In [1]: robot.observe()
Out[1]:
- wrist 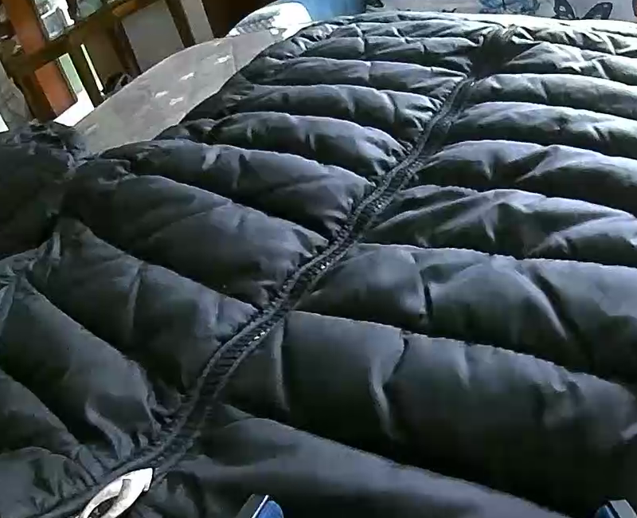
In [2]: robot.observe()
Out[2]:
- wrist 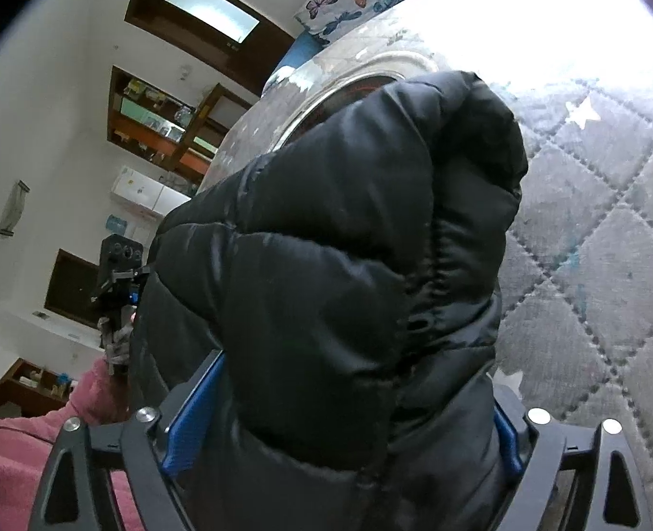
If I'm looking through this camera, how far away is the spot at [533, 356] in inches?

I'd estimate 4.0 inches.

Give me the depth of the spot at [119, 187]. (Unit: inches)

Depth: 145.4 inches.

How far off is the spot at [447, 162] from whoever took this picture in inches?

The depth is 3.1 inches.

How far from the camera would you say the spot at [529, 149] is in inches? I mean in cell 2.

Approximately 5.2 inches.

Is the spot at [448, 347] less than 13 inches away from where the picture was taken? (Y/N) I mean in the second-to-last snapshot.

Y

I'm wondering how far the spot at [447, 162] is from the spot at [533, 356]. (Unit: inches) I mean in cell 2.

I get 3.6 inches.

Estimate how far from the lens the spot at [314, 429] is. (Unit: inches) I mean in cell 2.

2.9 inches or so.

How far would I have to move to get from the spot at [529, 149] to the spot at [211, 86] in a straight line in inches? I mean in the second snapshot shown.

Somewhere around 139.4 inches.

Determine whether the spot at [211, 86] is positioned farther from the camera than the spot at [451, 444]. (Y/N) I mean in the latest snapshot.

Y

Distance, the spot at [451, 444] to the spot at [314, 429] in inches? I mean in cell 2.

Around 1.5 inches, point to point.

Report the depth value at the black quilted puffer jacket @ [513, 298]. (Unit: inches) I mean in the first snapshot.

Maybe 5.9 inches.

